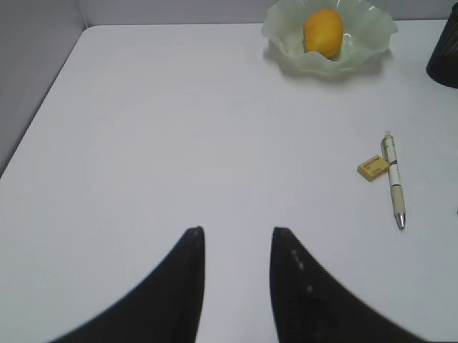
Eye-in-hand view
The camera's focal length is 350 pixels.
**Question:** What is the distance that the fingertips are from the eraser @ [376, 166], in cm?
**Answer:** 35.5 cm

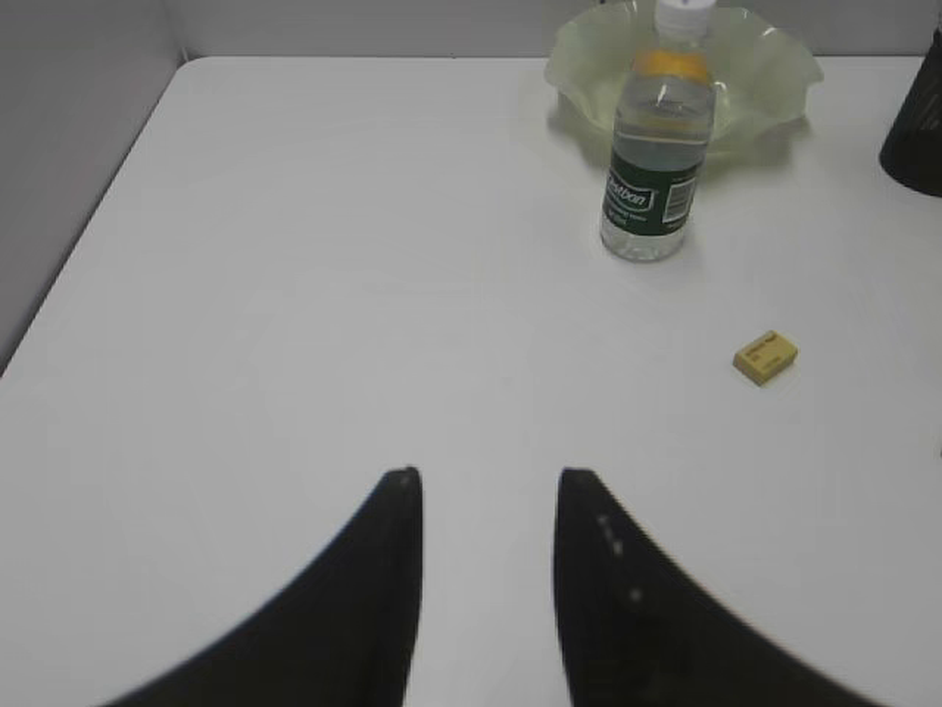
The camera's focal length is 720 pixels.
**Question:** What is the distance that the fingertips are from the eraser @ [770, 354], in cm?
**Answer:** 35.9 cm

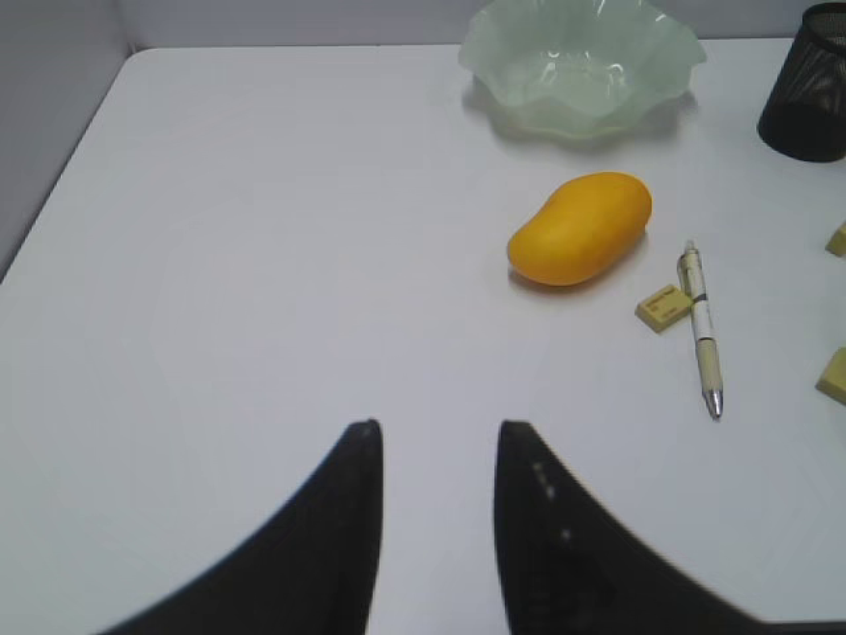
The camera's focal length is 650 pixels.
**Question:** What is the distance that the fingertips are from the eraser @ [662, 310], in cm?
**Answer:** 34.9 cm

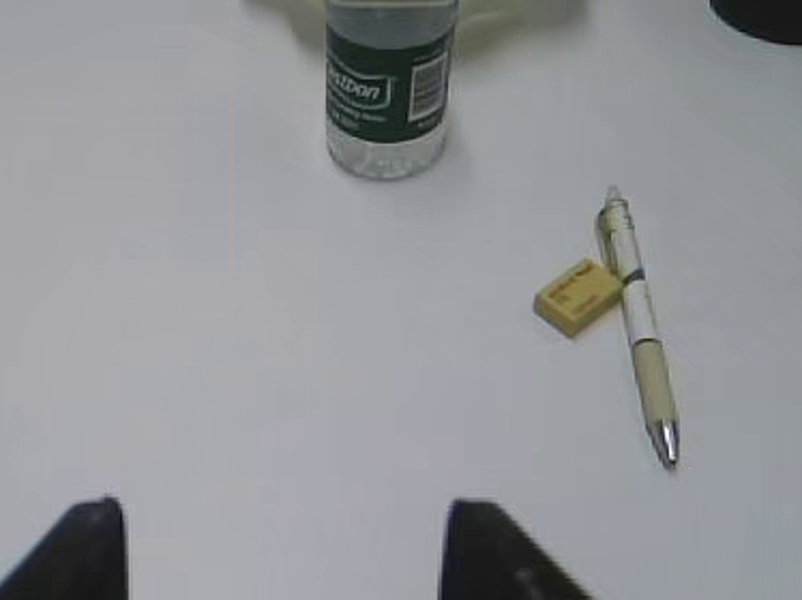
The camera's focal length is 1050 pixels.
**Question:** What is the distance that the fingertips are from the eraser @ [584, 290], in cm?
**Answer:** 35.0 cm

